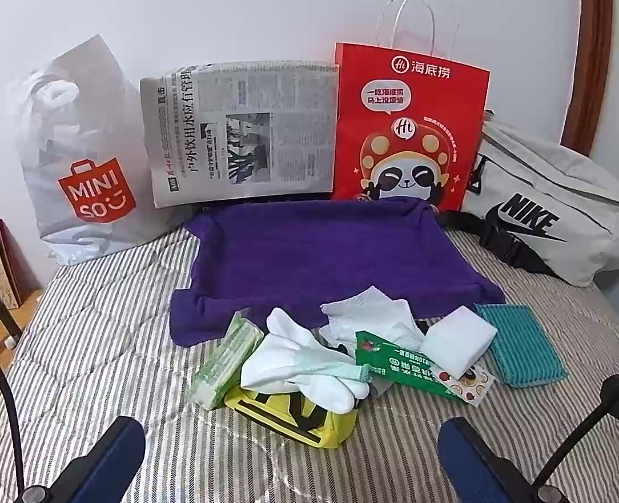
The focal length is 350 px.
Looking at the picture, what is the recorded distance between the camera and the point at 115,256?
467 millimetres

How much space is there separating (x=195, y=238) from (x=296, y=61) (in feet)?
0.996

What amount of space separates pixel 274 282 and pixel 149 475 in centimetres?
25.8

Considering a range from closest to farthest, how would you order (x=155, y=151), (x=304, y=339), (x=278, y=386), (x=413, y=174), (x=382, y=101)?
(x=278, y=386)
(x=304, y=339)
(x=155, y=151)
(x=382, y=101)
(x=413, y=174)

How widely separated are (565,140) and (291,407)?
814mm

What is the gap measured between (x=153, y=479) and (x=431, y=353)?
27.5cm

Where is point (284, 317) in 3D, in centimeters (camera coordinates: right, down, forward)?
(-2.4, 6.2, 33.0)

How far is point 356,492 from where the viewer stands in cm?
22.2

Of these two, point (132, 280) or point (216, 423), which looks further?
point (132, 280)

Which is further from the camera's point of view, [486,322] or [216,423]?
[486,322]

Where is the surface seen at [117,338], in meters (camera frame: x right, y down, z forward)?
(-0.216, 0.090, 0.342)

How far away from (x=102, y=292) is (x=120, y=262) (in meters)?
0.064

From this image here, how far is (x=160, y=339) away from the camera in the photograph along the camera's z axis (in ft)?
1.132

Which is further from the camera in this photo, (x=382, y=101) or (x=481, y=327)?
(x=382, y=101)

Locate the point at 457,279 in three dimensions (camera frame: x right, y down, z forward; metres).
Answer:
(0.188, 0.030, 0.418)

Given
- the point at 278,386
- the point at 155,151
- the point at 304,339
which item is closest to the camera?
the point at 278,386

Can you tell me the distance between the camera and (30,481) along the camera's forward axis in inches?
7.54

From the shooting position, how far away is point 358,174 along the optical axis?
527mm

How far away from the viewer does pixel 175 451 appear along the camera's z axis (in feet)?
0.796

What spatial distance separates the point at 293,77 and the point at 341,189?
0.187 m

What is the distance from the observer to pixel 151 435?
0.833 ft

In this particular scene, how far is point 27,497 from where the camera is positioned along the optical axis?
0.047m

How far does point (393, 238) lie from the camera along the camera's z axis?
0.514 meters
